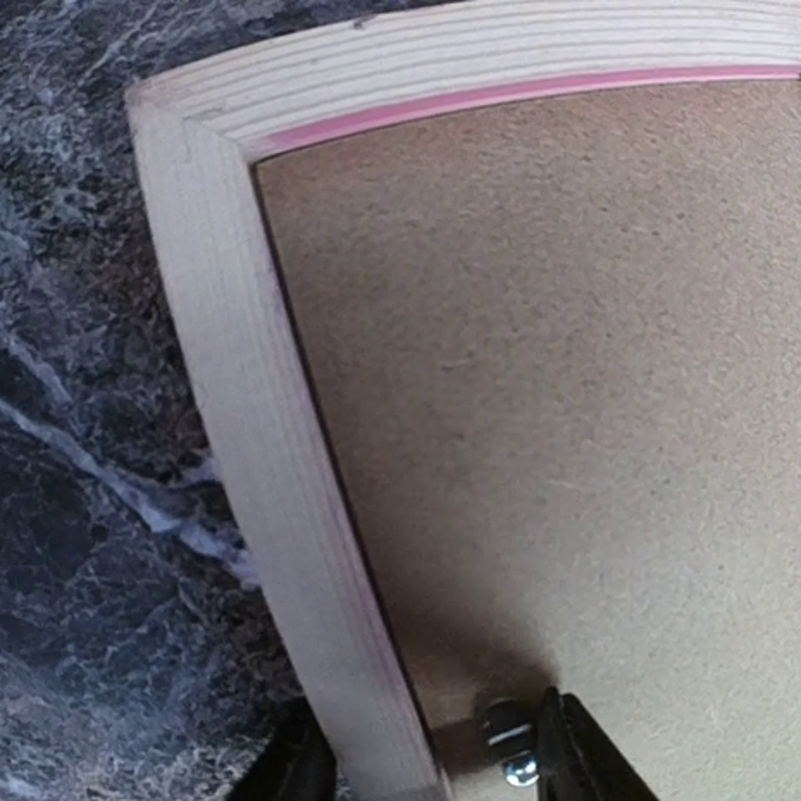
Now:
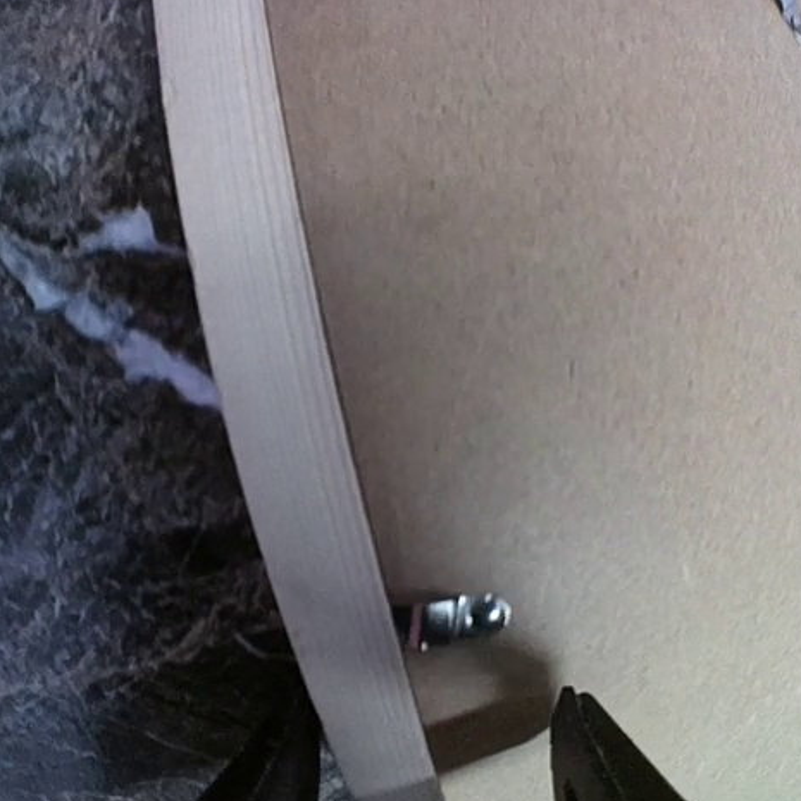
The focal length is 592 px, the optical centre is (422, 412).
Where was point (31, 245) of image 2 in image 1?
[138, 477]
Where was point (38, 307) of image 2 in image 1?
[154, 530]
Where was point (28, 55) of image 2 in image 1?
[99, 292]
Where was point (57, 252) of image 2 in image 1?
[164, 483]
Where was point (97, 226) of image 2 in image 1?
[196, 460]
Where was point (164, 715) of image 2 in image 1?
moved
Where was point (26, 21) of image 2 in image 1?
[89, 253]
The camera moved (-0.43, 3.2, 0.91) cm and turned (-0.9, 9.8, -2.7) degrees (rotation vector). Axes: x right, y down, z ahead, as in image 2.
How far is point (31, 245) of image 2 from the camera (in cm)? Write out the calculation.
Same point in image 1: (138, 477)
Lens distortion: too large to triangulate
Depth ≈ 7.3 cm
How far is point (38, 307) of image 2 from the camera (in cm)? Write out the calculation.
Same point in image 1: (154, 530)
Lens distortion: too large to triangulate
Depth ≈ 7.5 cm
